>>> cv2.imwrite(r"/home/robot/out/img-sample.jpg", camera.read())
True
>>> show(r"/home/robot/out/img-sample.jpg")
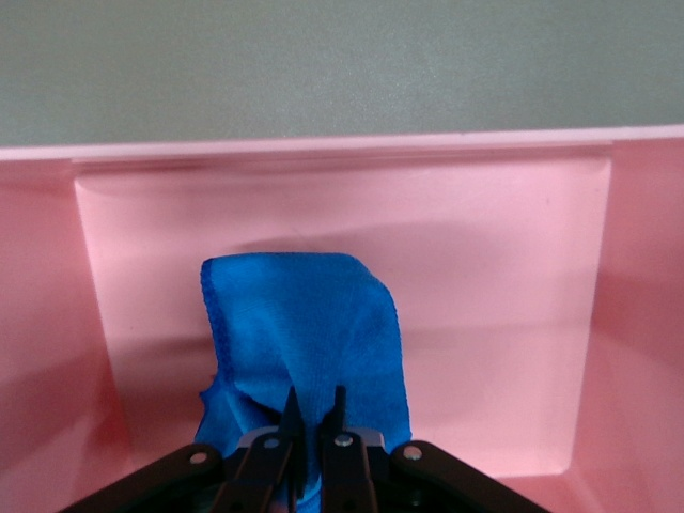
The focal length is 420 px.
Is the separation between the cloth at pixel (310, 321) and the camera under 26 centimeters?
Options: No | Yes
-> Yes
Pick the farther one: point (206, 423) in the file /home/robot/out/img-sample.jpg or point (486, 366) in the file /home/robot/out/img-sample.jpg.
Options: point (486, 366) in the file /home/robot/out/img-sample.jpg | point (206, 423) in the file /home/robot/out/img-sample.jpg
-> point (486, 366) in the file /home/robot/out/img-sample.jpg
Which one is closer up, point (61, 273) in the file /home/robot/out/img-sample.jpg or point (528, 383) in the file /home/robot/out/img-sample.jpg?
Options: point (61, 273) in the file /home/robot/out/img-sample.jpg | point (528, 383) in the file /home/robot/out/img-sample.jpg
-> point (61, 273) in the file /home/robot/out/img-sample.jpg
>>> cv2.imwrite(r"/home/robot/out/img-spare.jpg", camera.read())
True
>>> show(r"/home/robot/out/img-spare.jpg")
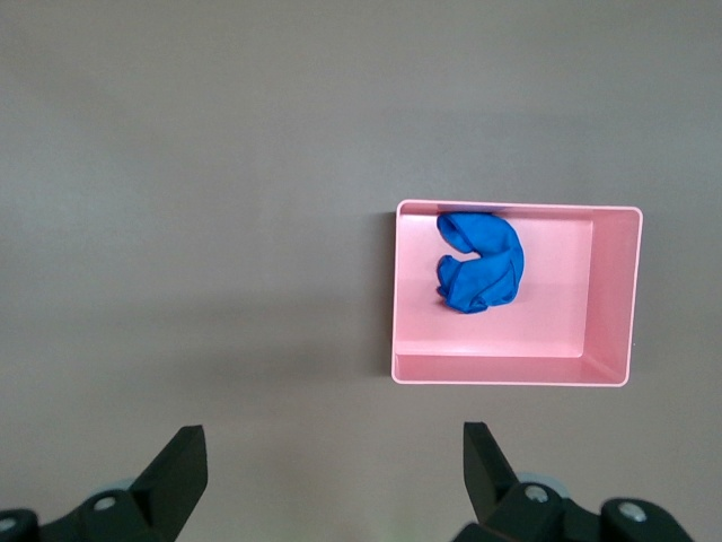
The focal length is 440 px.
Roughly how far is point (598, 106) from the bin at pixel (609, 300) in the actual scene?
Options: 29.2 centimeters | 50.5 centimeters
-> 29.2 centimeters
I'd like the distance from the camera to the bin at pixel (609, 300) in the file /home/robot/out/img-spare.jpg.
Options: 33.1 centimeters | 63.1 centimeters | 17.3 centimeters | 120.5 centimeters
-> 63.1 centimeters
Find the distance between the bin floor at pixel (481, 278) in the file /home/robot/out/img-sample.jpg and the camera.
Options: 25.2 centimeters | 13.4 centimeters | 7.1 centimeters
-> 25.2 centimeters
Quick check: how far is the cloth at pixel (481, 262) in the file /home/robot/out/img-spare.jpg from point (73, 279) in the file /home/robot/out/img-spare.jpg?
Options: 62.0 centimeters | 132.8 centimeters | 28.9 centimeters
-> 62.0 centimeters
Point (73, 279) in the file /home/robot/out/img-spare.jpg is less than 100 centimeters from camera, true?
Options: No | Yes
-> Yes
